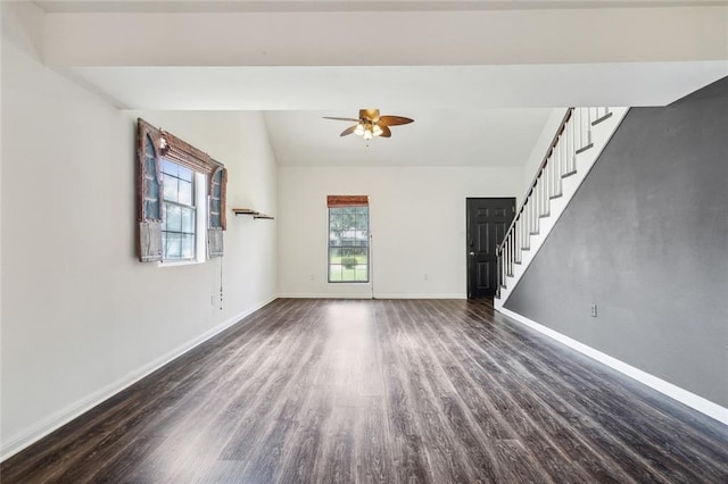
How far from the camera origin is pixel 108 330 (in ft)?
8.51

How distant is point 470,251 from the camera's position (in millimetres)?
7570

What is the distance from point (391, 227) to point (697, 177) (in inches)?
215

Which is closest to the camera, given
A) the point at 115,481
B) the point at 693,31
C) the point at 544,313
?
the point at 115,481

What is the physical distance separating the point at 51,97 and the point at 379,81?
1959mm

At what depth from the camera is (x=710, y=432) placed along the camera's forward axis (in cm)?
211

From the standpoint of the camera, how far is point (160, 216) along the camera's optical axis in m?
3.15

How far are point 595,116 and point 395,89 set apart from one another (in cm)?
243

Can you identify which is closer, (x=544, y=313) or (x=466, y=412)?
(x=466, y=412)

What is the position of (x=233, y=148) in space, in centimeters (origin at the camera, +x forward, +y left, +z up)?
(510, 183, 132)

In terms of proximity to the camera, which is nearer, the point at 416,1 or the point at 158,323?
the point at 416,1

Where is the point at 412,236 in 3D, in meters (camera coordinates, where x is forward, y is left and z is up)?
(7.64, -1.02, 0.11)

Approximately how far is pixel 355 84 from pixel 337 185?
5.33 meters

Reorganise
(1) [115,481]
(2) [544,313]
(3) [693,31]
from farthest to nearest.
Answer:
(2) [544,313], (3) [693,31], (1) [115,481]

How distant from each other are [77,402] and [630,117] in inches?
182

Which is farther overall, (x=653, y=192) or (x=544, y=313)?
(x=544, y=313)

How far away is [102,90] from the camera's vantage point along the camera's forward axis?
2453 mm

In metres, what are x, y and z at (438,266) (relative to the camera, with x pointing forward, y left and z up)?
(7.61, -1.56, -0.51)

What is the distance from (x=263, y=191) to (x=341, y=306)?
2527 millimetres

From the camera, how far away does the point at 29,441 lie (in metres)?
1.95

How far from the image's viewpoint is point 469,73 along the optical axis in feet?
7.33

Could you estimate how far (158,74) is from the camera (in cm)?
222

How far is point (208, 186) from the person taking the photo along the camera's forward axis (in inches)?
167
